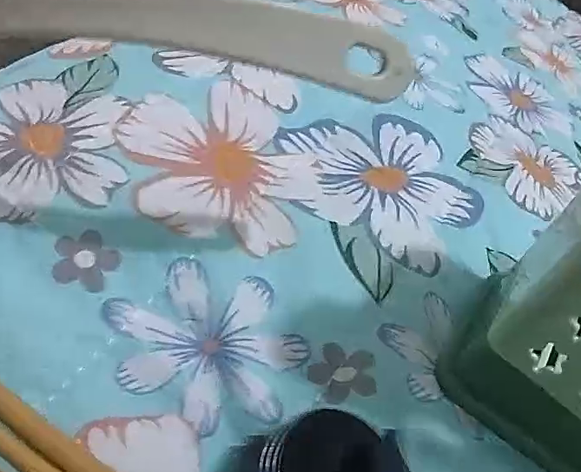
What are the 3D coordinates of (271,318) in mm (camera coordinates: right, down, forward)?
(-5, 22, 143)

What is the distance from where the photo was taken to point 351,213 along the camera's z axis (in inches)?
6.89

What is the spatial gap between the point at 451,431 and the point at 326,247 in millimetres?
66

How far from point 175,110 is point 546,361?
142 millimetres

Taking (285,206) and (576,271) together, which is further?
(285,206)

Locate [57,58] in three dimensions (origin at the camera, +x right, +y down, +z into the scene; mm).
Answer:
(-93, -74, 194)

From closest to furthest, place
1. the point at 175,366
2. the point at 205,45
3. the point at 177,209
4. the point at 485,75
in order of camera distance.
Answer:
1. the point at 205,45
2. the point at 175,366
3. the point at 177,209
4. the point at 485,75

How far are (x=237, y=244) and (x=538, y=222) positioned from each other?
0.417 ft

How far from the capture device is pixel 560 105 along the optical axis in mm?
284

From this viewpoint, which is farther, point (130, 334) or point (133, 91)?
point (133, 91)

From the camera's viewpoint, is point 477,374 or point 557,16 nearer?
point 477,374

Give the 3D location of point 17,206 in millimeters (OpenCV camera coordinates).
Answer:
(-79, -11, 142)

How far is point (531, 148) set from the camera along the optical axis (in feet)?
0.785

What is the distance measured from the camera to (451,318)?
161 millimetres

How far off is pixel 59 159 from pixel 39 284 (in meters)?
0.045

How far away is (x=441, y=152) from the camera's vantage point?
8.36 inches

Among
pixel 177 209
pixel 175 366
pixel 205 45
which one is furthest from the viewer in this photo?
pixel 177 209

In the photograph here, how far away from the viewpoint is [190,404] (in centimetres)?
12.2

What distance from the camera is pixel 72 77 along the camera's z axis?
0.184 metres

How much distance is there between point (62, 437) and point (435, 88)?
216mm

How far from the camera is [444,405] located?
138 mm

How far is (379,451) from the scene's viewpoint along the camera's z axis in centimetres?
10.7

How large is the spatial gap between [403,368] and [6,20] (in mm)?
134
